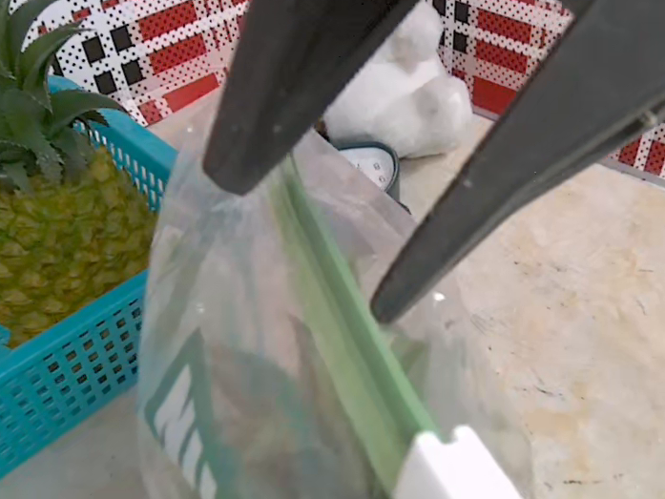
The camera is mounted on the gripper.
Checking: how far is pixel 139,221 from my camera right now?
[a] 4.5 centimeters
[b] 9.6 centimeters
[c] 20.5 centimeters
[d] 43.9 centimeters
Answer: [d] 43.9 centimeters
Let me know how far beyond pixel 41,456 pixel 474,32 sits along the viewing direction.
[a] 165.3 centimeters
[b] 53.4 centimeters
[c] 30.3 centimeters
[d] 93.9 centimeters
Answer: [c] 30.3 centimeters
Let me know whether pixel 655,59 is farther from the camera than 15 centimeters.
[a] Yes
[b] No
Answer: [b] No
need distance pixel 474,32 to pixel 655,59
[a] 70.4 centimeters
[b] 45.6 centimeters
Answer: [a] 70.4 centimeters
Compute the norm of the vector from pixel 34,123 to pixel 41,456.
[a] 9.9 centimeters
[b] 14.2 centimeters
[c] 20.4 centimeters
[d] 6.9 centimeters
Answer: [c] 20.4 centimeters
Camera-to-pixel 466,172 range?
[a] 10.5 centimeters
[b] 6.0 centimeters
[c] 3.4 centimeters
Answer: [a] 10.5 centimeters
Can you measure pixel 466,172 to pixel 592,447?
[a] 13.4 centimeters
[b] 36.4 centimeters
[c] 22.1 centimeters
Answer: [b] 36.4 centimeters
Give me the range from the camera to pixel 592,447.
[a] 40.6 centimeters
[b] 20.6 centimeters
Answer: [a] 40.6 centimeters
